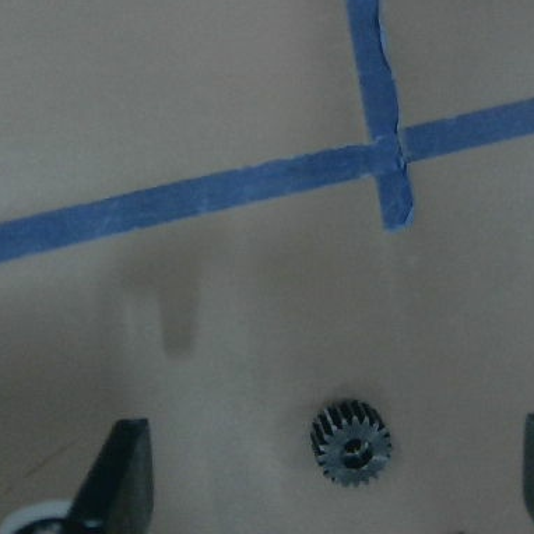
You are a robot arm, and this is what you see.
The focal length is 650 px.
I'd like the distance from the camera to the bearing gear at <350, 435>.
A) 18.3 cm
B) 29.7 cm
A) 18.3 cm

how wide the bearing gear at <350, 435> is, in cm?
2.1 cm

